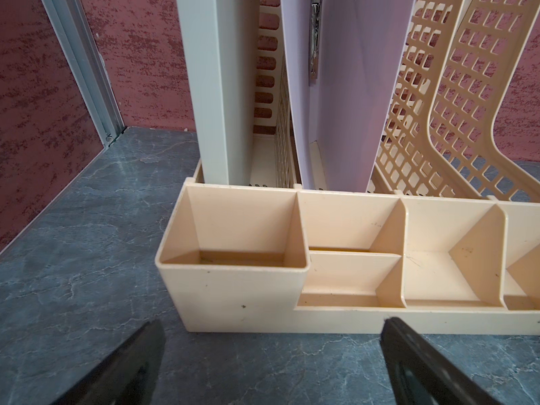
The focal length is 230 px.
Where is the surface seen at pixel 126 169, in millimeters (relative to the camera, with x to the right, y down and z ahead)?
(-200, -43, 319)

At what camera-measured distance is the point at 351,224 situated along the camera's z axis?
0.19 metres

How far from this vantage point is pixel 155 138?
381mm

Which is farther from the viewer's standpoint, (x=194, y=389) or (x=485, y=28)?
(x=485, y=28)

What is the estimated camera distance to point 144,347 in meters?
0.08

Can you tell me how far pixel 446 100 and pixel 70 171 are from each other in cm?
58.0

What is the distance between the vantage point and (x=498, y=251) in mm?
174

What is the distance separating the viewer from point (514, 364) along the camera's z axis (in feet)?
0.61

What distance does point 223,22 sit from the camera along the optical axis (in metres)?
0.12

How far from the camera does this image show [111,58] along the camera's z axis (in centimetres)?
36.9

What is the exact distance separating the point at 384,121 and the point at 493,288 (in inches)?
6.04

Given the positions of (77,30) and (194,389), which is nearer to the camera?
(194,389)

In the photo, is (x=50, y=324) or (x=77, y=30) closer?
(x=50, y=324)

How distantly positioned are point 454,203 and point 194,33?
0.21 metres

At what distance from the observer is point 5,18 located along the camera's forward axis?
0.26 metres

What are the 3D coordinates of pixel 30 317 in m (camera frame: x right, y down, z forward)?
(-0.189, 0.085, 0.182)

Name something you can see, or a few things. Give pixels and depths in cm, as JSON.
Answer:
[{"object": "tall beige plastic file rack", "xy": [242, 297], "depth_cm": 14.2}]

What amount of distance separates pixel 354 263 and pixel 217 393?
130mm
